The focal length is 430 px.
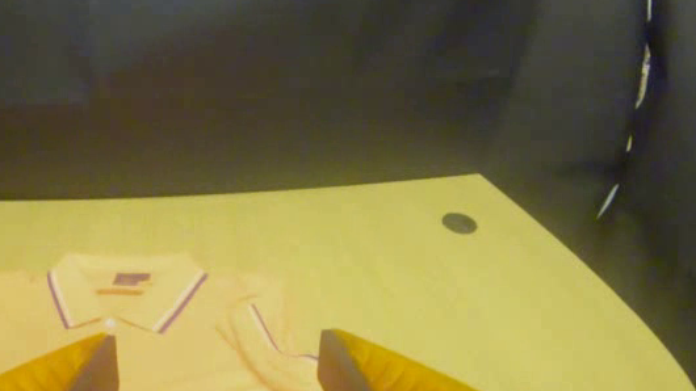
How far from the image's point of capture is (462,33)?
1.855ft

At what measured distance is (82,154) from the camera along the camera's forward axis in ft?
1.571

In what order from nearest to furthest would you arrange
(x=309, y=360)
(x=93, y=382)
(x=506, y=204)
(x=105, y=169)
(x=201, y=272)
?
(x=93, y=382), (x=309, y=360), (x=201, y=272), (x=105, y=169), (x=506, y=204)

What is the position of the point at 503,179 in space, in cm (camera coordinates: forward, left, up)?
(74.9, -29.5, 2.8)

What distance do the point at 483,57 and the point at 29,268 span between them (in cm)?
70.7

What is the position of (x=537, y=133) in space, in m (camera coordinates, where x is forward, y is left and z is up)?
(0.689, -0.346, 0.112)

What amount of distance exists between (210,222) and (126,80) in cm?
23.6

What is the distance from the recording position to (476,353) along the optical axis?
386mm

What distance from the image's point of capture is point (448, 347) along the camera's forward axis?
39.2 centimetres

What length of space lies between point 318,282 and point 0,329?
0.338 meters

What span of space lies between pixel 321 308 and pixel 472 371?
17.5 cm

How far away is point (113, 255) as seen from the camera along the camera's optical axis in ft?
1.420

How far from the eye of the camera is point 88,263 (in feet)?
1.319

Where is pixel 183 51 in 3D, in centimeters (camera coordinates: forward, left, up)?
(44.7, 18.9, 19.6)

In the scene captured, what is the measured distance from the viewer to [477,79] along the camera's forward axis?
62.5cm

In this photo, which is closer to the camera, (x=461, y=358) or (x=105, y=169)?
(x=461, y=358)

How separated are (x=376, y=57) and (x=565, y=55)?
0.355 m

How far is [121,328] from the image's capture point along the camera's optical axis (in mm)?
335

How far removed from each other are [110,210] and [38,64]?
0.249 metres

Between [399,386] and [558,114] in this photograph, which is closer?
[399,386]

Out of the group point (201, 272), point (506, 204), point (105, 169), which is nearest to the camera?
point (201, 272)

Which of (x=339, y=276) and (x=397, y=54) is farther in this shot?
(x=397, y=54)

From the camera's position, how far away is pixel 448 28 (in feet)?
1.810
